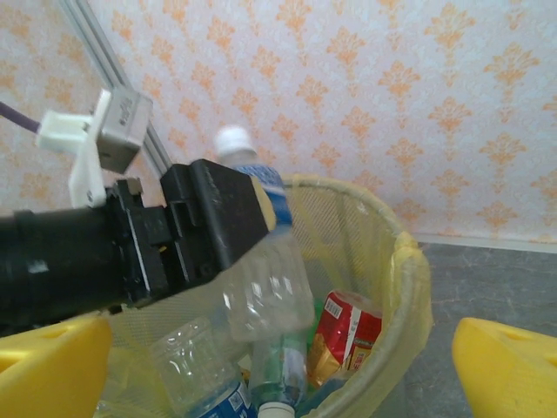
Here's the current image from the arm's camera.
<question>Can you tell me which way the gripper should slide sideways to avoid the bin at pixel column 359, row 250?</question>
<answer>left</answer>
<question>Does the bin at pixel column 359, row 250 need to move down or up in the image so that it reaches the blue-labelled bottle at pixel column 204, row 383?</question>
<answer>down</answer>
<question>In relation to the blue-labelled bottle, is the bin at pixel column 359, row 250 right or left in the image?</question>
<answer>right</answer>
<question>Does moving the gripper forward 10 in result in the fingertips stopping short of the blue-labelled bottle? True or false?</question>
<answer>false</answer>
